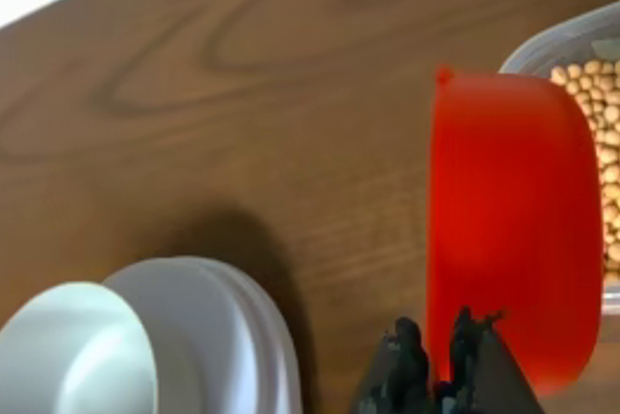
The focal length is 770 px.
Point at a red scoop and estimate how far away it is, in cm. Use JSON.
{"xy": [517, 235], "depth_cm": 10.7}
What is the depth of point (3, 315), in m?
0.497
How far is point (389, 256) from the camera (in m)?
0.394
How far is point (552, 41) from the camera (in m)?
0.317
